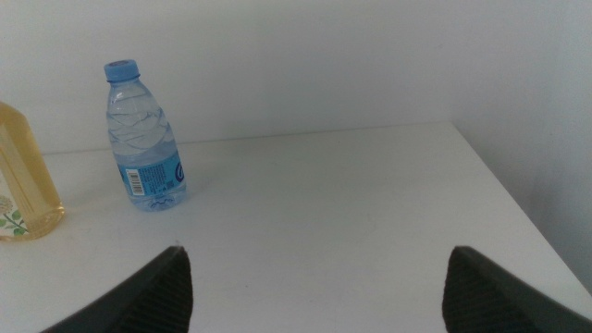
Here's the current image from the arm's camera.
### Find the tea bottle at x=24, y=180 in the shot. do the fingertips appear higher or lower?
lower

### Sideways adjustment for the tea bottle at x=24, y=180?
28.6 centimeters left

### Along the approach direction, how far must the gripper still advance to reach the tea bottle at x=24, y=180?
about 29.7 centimeters

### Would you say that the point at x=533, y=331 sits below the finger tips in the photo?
yes

